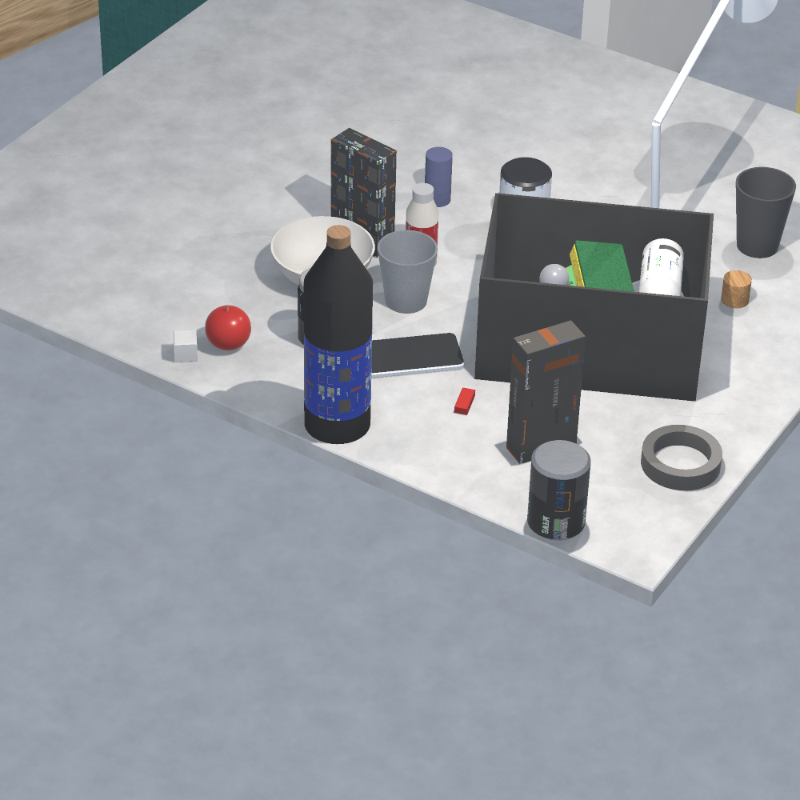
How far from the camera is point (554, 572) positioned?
4341mm

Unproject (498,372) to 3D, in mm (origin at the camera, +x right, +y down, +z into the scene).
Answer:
(133, -37, 3412)

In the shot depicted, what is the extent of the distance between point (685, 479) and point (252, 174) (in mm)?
918

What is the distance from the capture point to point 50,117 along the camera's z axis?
12.799 feet

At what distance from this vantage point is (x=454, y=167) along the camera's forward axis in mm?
3818

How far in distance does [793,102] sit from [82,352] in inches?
97.81

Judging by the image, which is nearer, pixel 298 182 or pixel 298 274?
pixel 298 274

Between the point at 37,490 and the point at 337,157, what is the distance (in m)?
1.169

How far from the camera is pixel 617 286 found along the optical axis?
3381 millimetres

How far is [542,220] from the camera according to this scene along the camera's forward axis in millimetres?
3483

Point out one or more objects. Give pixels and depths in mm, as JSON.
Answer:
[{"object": "bottle", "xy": [338, 342], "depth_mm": 3206}, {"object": "sponge", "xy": [601, 266], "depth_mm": 3397}]

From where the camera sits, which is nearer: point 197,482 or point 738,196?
point 738,196

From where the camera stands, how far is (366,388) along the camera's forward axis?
10.768 ft

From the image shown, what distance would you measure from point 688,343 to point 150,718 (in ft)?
3.986

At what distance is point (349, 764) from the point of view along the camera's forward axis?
157.07 inches

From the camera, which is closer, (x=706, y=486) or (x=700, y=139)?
(x=706, y=486)

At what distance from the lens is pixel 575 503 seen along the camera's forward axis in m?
3.141

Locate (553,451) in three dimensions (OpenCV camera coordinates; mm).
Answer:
(191, 64, 3142)
